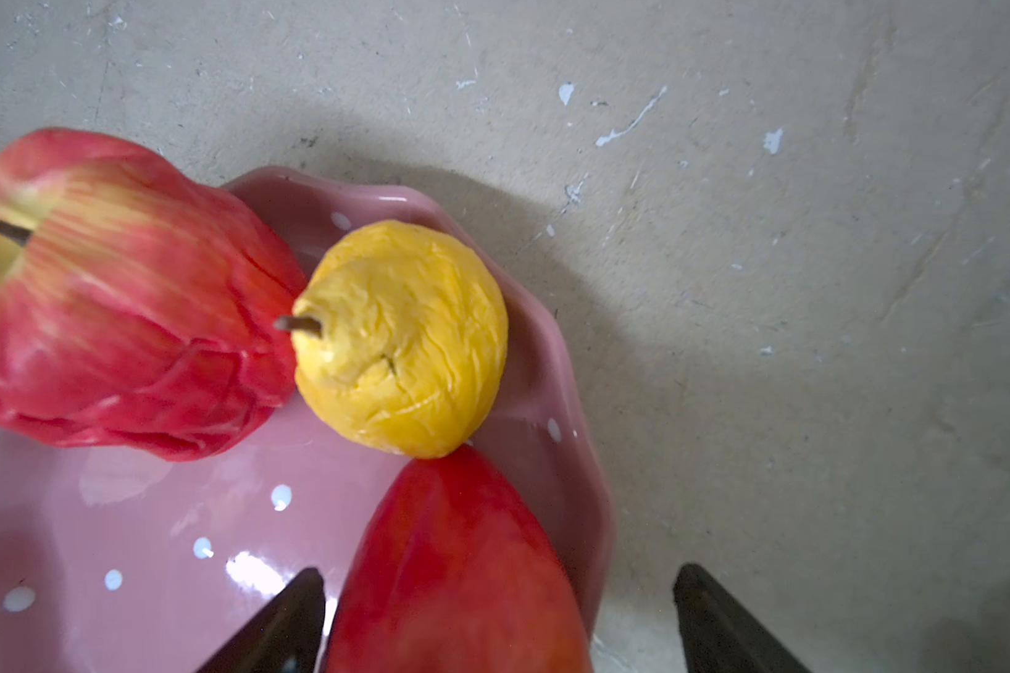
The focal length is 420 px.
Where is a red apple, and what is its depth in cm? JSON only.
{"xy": [97, 295], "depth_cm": 7.3}
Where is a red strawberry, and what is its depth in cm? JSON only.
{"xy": [457, 597], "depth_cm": 8.0}
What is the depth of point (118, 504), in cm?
14.0
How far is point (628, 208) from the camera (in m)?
0.142
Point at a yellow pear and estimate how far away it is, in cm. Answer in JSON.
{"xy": [405, 340], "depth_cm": 8.2}
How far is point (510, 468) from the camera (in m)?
0.125
